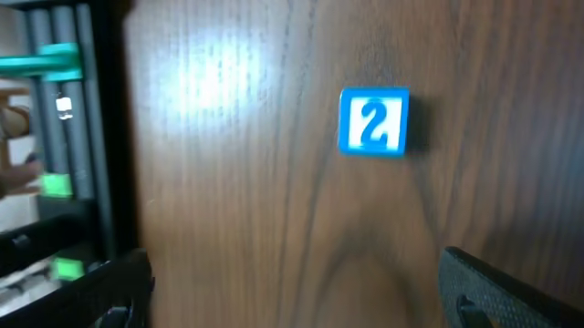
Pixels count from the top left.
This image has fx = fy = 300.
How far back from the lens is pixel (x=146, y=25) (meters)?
About 0.184 meters.
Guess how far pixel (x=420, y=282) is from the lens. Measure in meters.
About 0.166 meters from the camera.
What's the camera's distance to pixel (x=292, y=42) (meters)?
Close to 0.162 meters.
